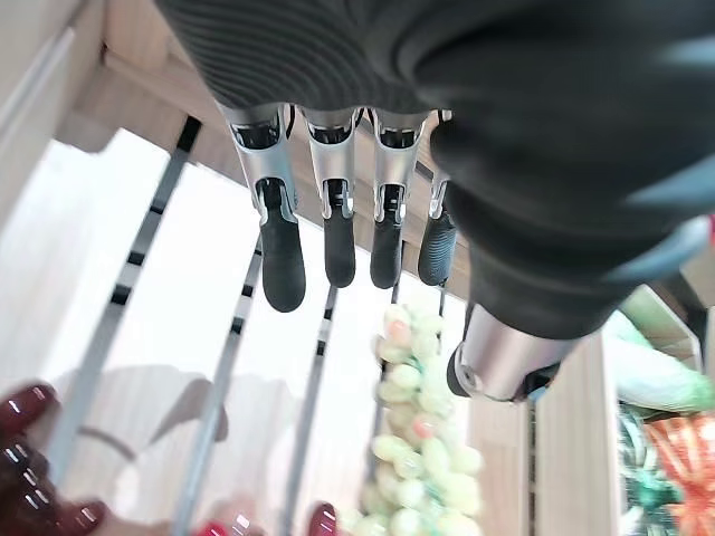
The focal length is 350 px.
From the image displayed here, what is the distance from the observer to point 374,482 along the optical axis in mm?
281

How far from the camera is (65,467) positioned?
178mm

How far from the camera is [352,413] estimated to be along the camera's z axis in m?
0.292

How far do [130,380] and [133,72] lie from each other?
7.45 inches

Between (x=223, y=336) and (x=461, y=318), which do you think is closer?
(x=223, y=336)

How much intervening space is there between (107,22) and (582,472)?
460 mm

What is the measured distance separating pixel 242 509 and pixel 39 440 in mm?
124

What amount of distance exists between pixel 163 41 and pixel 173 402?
219 millimetres

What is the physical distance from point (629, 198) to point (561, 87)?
16 millimetres

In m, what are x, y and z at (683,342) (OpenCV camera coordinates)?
(0.464, 0.077, 0.511)

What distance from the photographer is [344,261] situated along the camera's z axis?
0.522 feet

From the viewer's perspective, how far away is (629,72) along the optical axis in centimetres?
3.7

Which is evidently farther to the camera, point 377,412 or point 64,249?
point 377,412

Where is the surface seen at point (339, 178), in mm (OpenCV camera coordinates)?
(-10, -45, 141)

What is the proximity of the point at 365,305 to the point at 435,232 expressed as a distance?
0.179 meters

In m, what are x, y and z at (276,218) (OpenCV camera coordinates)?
(-0.029, -0.023, 0.113)

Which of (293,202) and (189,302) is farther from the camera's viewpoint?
(189,302)

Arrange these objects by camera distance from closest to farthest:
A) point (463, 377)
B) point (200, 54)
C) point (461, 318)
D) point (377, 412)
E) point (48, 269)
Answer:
point (200, 54) → point (463, 377) → point (48, 269) → point (377, 412) → point (461, 318)

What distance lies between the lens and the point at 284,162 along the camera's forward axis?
10.9 centimetres

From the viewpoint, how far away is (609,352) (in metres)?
0.333

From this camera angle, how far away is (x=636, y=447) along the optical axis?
39.9 cm

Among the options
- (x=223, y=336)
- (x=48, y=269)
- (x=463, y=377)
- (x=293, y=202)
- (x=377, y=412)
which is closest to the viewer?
(x=463, y=377)

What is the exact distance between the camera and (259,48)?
2.42 inches
